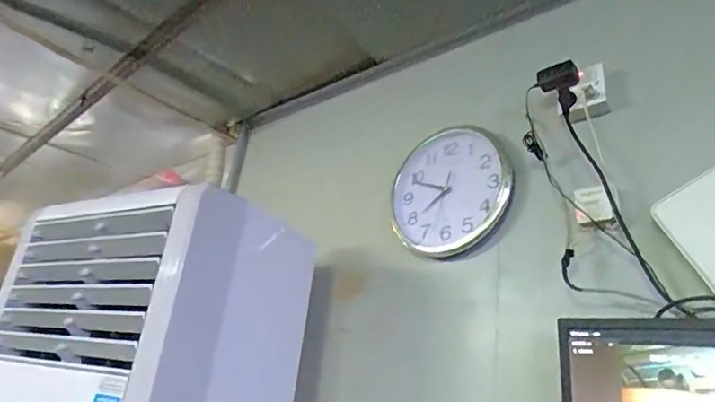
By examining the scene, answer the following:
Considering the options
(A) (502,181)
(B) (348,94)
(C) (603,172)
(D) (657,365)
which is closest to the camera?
(D) (657,365)

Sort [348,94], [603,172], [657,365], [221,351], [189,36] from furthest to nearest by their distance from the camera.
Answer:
[348,94] → [221,351] → [189,36] → [603,172] → [657,365]

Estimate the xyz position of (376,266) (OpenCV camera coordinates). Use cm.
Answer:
(4.7, 16.0, 123.7)

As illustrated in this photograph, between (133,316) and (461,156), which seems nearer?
(133,316)

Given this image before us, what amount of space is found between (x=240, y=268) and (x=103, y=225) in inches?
15.23

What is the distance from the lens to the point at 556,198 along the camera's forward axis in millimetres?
899

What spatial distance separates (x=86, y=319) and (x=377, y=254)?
641 millimetres

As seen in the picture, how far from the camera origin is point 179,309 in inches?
41.10

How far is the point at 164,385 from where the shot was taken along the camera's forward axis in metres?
1.081

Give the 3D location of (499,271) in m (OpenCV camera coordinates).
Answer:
(0.269, 0.133, 0.965)

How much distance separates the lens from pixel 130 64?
130.8 cm

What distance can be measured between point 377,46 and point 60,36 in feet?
2.431

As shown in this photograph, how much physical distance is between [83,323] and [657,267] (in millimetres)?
975

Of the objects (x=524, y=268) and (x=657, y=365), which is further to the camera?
(x=524, y=268)

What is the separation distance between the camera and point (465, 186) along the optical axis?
104.7cm

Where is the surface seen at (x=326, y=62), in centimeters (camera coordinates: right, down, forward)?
(-7.8, -34.9, 128.8)

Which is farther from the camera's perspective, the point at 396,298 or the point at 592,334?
the point at 396,298

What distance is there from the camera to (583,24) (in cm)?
93.9

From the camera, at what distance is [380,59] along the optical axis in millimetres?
1300

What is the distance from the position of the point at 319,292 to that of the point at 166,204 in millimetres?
495

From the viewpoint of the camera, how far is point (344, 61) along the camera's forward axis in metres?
1.309

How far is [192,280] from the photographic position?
1019 millimetres

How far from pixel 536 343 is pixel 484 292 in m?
0.139
